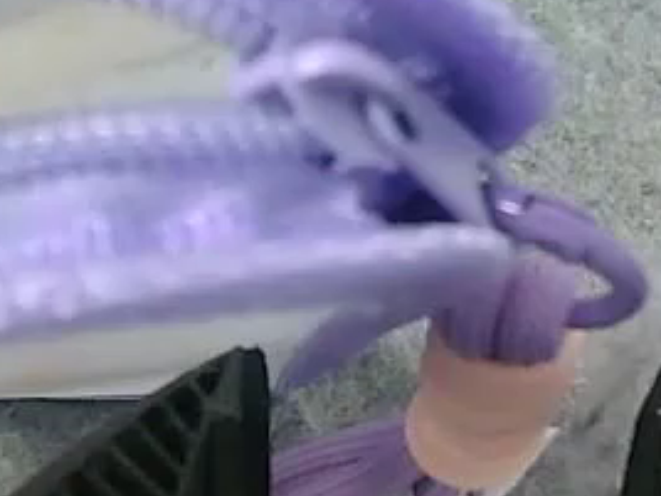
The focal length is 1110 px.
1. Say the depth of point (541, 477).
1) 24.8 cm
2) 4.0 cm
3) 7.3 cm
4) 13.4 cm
1
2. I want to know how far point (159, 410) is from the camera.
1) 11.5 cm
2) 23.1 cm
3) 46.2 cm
1
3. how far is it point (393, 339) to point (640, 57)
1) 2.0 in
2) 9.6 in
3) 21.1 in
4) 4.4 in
4
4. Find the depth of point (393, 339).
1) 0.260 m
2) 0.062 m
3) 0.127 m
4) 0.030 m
1
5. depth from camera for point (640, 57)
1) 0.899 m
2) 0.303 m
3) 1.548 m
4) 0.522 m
2
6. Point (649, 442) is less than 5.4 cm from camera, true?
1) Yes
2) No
2
